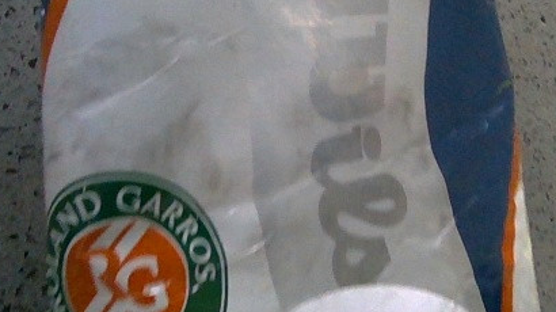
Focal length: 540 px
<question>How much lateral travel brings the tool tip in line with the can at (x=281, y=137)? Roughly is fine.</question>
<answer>Left by 1 centimetre</answer>
